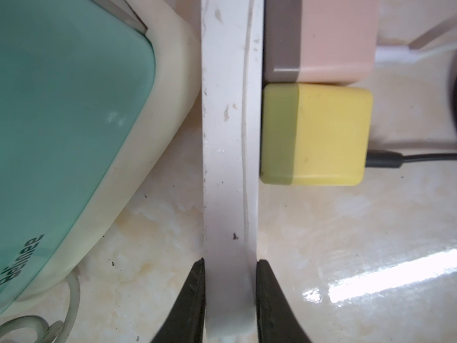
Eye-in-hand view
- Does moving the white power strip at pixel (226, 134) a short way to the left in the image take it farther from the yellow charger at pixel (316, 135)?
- Yes.
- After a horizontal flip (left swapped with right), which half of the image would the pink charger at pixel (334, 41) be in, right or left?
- Left.
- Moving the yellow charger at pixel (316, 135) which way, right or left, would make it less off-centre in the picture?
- Left.
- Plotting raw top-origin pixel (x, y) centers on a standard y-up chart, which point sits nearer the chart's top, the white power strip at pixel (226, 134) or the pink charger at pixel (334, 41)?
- The white power strip.
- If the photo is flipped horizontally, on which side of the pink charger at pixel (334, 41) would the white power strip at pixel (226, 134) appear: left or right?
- Right.
